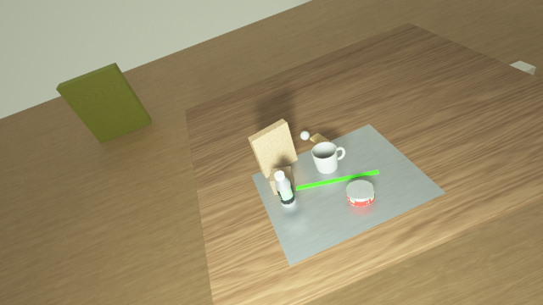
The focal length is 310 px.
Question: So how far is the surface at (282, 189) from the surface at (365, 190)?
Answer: approx. 248 mm

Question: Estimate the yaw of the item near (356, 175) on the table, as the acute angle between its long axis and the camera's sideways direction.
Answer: approx. 2 deg

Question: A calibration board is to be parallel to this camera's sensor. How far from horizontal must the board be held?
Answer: approx. 50 deg

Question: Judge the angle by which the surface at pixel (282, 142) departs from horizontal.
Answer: approx. 90 deg

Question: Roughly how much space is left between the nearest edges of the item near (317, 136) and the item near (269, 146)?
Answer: approx. 98 mm

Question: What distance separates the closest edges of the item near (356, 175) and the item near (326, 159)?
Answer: approx. 32 mm

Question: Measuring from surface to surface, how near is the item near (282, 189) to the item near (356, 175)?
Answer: approx. 28 mm

